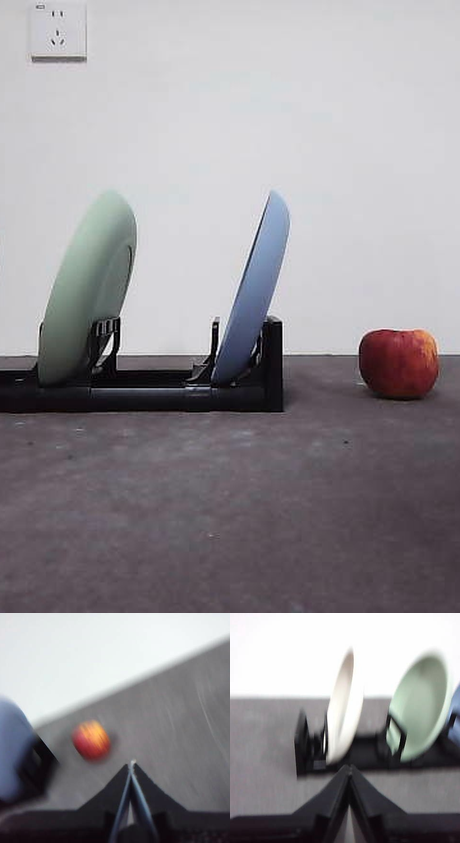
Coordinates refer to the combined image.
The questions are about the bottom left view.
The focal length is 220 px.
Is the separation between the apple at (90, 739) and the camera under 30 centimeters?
no
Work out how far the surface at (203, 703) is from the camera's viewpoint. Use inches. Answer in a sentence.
The surface at (203, 703) lies at roughly 18.9 inches from the camera.
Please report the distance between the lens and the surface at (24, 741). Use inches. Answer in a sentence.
The surface at (24, 741) appears at a camera distance of 18.3 inches.
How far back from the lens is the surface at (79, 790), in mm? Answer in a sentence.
The surface at (79, 790) is at a depth of 425 millimeters.
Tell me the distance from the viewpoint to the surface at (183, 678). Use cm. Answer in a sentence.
From the viewpoint of this photo, the surface at (183, 678) is 62.9 centimeters away.
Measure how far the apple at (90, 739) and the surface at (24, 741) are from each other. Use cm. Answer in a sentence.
The direct distance between the apple at (90, 739) and the surface at (24, 741) works out to 14.0 centimeters.
